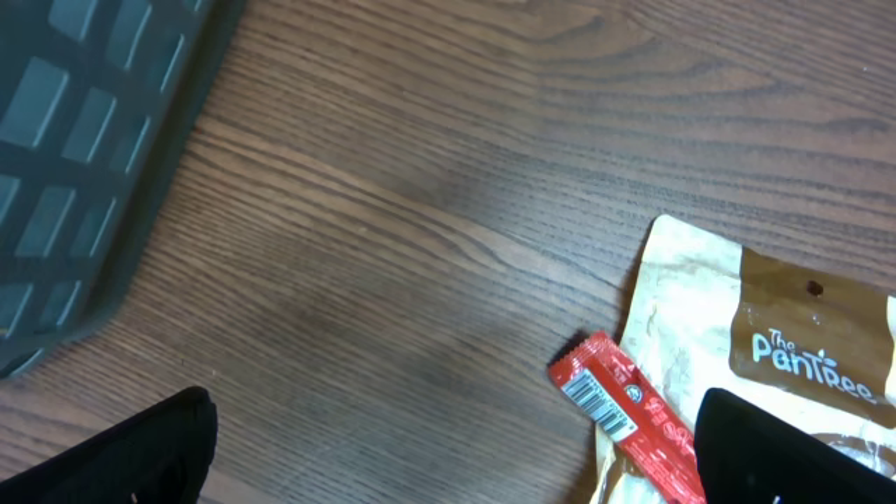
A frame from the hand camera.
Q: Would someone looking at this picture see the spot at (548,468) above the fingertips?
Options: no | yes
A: no
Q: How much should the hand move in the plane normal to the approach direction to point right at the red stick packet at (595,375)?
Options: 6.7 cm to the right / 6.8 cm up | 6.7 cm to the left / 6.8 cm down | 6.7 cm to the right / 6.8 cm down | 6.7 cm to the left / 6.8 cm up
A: 6.7 cm to the right / 6.8 cm down
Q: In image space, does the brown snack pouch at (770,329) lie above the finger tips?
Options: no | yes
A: yes
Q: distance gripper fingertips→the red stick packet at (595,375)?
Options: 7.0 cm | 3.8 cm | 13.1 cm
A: 13.1 cm
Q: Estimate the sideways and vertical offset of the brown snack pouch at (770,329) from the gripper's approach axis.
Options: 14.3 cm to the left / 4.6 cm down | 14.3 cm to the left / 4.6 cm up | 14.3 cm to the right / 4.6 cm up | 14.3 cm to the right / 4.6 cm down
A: 14.3 cm to the right / 4.6 cm down
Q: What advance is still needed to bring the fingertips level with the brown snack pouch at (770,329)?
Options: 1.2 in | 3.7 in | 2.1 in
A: 3.7 in
